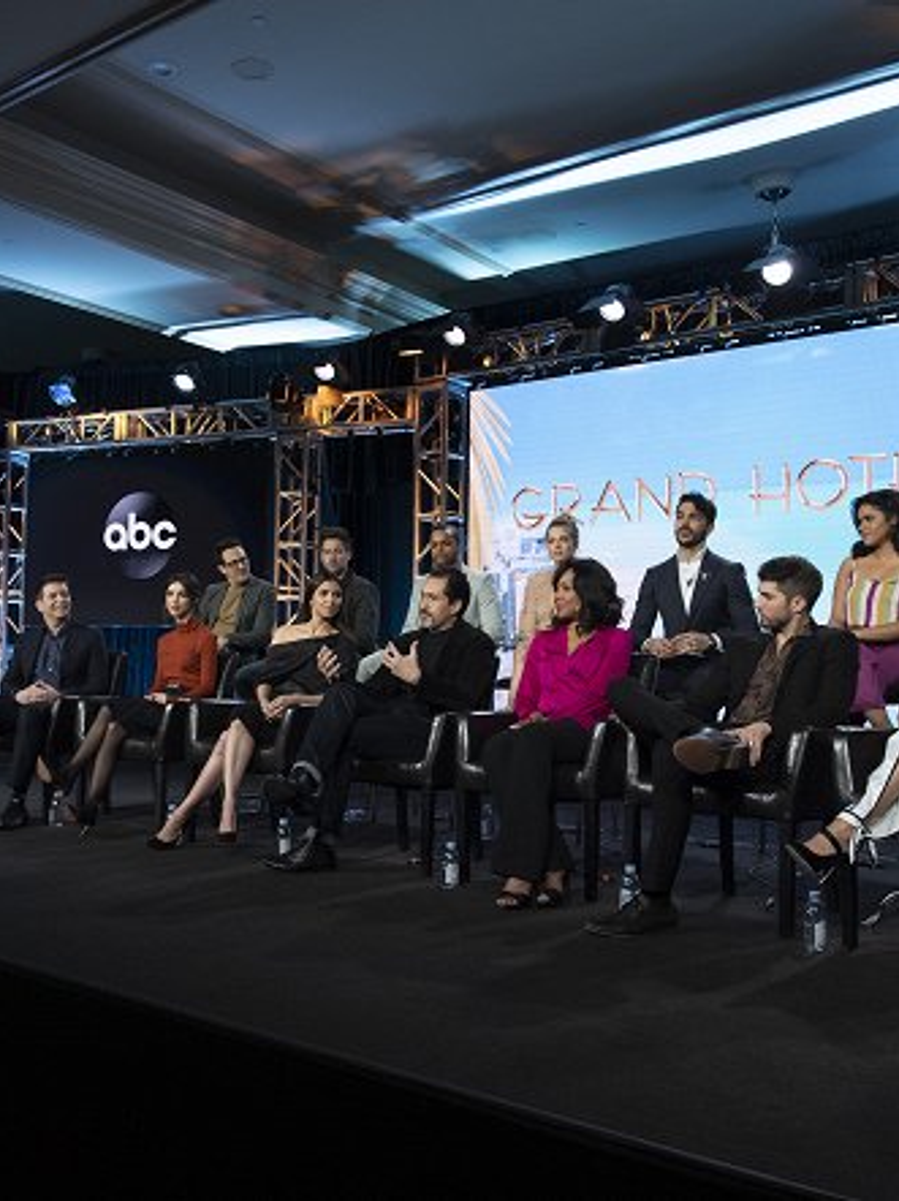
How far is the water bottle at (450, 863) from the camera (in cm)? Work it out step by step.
Opposite edges: (449, 838), (449, 888)
Actual span ≈ 15.1 cm
Span in pixels = 888 - 838 = 50 px
Focal length ≈ 1200 px
Depth = focal length * actual span / span in pixels = 1200 * 15.1 / 50 = 362.4 cm
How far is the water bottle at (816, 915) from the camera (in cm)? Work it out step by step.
Opposite edges: (816, 886), (816, 954)
Actual span ≈ 16.0 cm
Span in pixels = 954 - 886 = 68 px
Depth = focal length * actual span / span in pixels = 1200 * 16.0 / 68 = 282.4 cm
